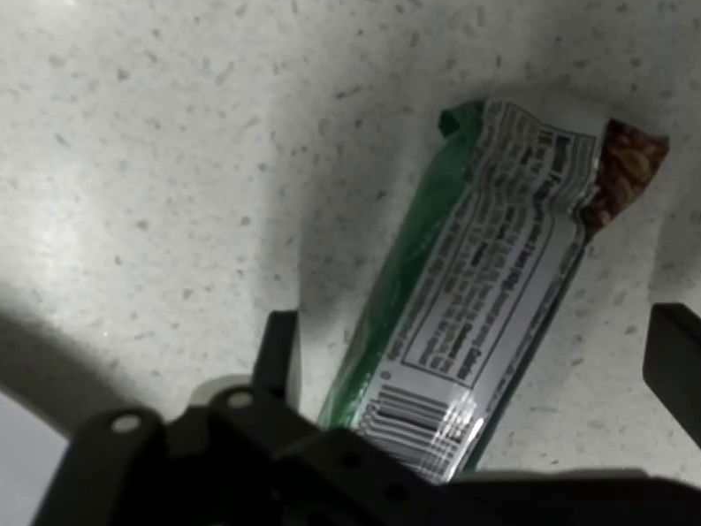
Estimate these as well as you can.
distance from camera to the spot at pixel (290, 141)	159 mm
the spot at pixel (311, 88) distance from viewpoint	155 mm
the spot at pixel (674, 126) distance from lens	164 mm
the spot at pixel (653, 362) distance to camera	154 mm
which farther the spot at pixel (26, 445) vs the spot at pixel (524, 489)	the spot at pixel (26, 445)
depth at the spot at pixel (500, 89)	159 mm
